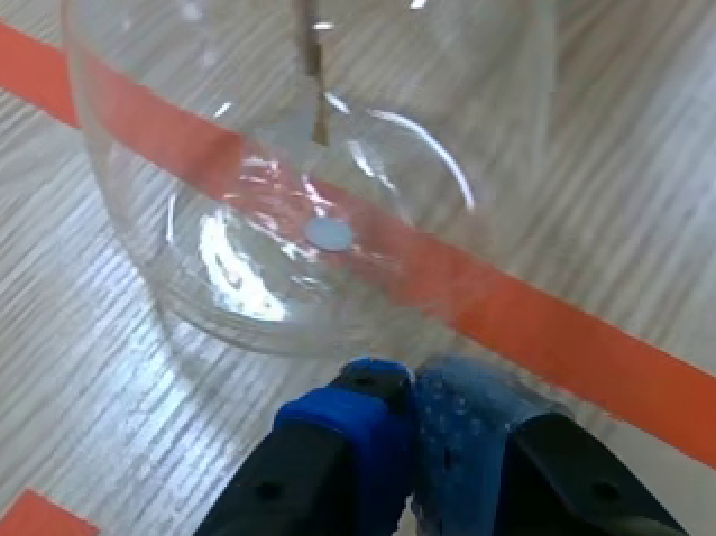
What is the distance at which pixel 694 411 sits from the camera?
0.614 feet

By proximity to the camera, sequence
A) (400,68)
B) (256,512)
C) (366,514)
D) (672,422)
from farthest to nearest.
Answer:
(400,68) > (672,422) > (366,514) > (256,512)

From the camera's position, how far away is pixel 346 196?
224mm

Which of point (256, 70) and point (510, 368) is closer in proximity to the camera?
point (510, 368)

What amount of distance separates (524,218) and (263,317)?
2.68 inches

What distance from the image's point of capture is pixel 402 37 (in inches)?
10.18

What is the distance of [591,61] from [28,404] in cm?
17.2

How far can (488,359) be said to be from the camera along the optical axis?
0.644ft

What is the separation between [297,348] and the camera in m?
0.200

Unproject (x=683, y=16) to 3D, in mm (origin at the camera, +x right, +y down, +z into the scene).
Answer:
(92, -71, 259)

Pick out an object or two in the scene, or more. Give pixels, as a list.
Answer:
- flask [308,75]

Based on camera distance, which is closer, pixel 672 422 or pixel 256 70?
pixel 672 422

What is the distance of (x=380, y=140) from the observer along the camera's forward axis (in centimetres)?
23.5

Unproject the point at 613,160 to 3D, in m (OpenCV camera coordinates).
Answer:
(0.065, -0.027, 0.229)

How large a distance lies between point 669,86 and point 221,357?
0.461 ft

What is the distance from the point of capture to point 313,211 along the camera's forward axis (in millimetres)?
222

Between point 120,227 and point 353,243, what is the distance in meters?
0.059

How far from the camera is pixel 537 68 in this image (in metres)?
0.249
